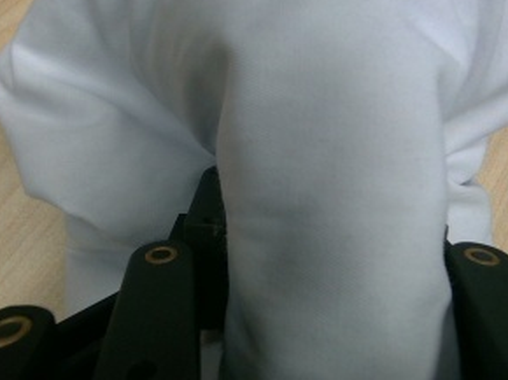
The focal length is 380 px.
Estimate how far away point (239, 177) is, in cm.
6.4
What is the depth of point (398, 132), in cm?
5.8
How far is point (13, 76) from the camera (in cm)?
10.0
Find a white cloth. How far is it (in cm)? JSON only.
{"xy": [328, 76], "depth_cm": 6.0}
